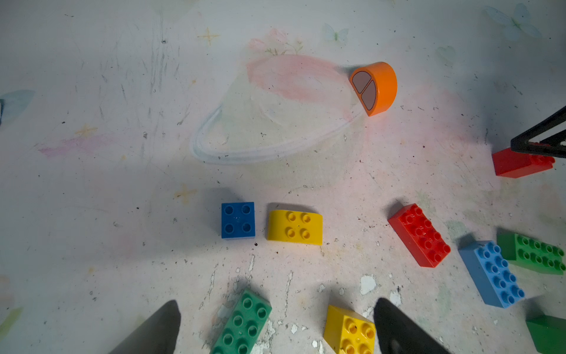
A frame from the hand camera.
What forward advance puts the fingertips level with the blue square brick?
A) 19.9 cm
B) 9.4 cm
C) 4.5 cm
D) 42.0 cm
B)
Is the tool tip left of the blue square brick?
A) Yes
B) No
B)
